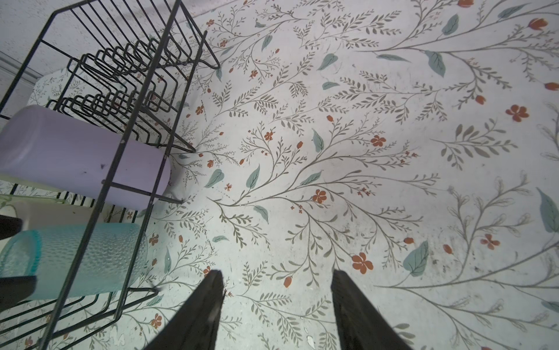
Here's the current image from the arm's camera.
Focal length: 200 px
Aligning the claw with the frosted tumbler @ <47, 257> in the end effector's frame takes 0.205 m left and 0.057 m down.
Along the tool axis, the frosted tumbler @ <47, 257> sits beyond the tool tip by 0.064 m.
